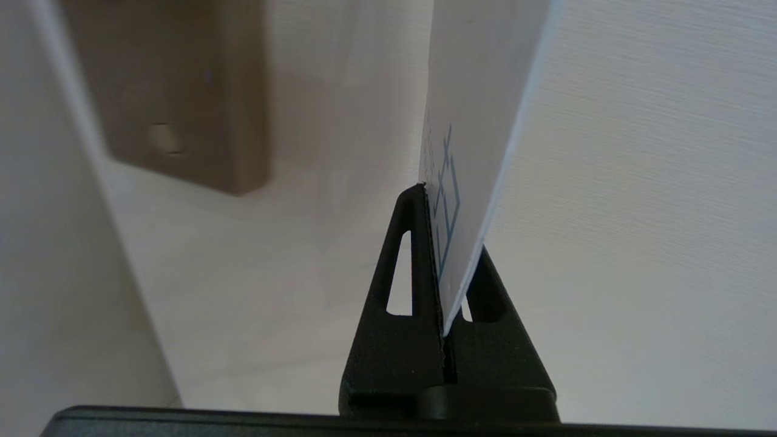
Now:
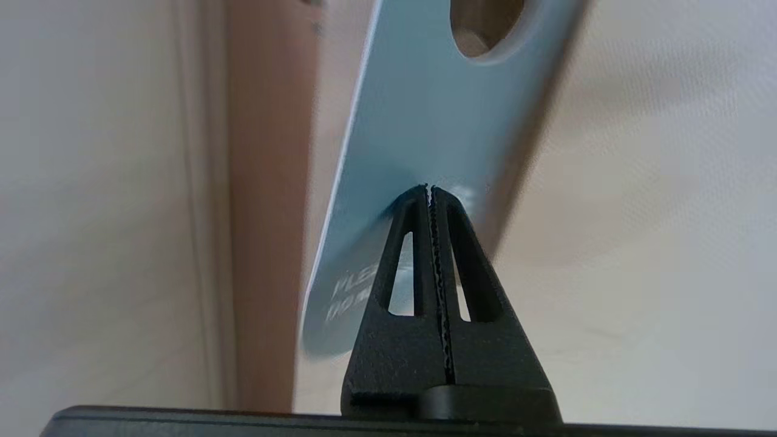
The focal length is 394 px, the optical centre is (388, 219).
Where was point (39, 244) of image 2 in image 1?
out of view
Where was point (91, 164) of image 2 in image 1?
out of view
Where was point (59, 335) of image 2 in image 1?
out of view
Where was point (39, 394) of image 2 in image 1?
out of view
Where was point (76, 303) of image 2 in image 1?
out of view
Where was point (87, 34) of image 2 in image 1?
out of view
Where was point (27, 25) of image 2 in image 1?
out of view
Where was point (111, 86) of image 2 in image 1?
out of view
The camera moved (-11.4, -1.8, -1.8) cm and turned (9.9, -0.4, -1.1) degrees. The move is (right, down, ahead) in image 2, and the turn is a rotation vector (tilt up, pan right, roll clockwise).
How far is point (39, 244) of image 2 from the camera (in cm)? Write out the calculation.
In image 1: out of view, so can't triangulate
Depth by eye ≈ 41.0 cm
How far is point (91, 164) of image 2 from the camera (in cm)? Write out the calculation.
In image 1: out of view, so can't triangulate
Depth by eye ≈ 42.3 cm
